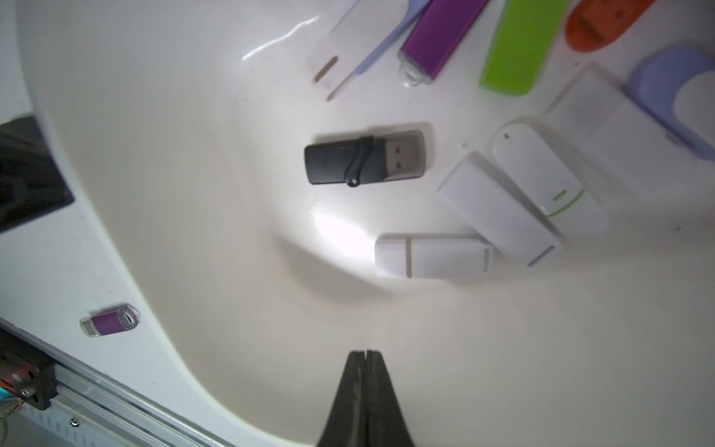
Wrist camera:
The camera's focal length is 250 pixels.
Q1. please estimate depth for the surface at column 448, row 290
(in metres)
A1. Approximately 0.131 metres

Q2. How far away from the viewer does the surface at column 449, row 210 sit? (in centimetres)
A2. Approximately 11.9 centimetres

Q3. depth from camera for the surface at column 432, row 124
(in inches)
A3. Approximately 4.2 inches

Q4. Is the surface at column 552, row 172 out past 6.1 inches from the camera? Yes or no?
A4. No

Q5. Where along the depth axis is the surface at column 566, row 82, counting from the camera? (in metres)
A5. Approximately 0.094 metres

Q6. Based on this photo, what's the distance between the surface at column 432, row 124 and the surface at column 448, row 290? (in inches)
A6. Approximately 3.0 inches

